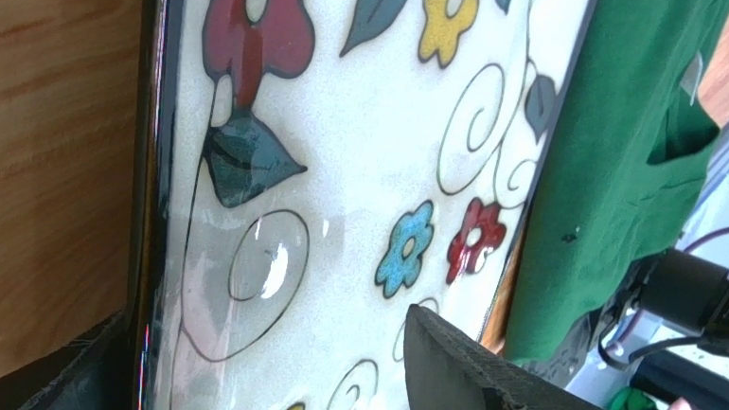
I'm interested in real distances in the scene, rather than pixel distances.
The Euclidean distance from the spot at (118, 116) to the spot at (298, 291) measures 6.7 centimeters.
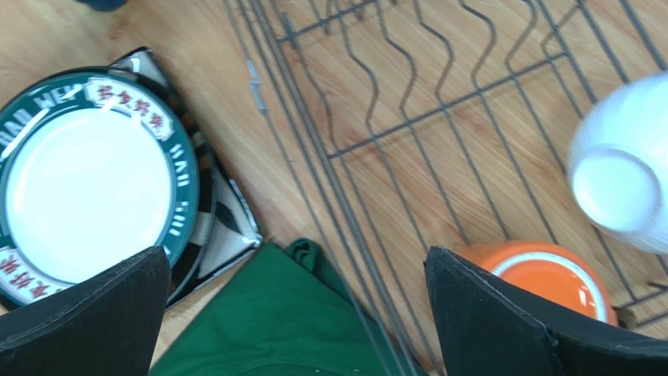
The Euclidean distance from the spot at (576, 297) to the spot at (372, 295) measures 15.3 centimeters.
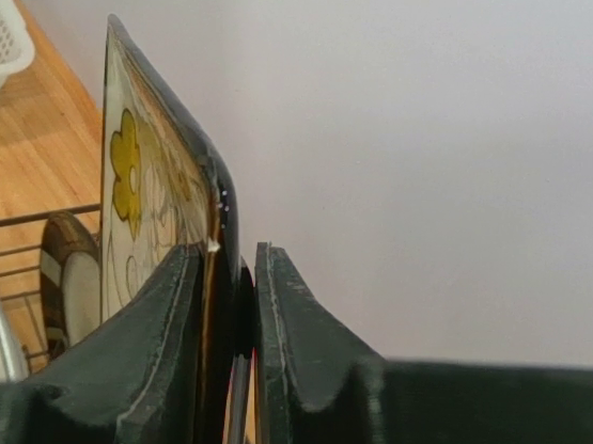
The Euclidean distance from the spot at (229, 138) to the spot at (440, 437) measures 64.3 centimeters.
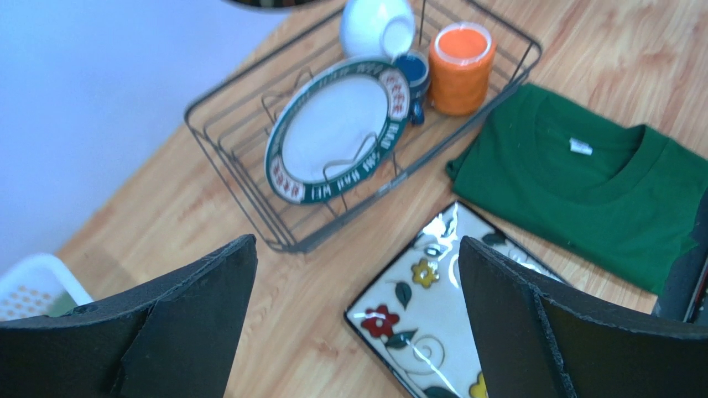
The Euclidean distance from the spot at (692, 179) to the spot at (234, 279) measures 54.9 centimeters.
